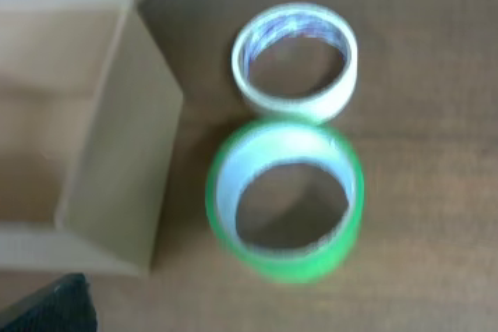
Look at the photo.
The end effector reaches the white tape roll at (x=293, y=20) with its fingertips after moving 1.7 cm to the left, 0.3 cm up and 28.6 cm forward.
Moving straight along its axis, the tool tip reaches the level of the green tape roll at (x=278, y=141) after 18.7 cm.
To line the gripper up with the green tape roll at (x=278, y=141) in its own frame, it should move 2.3 cm to the left and 5.4 cm down.
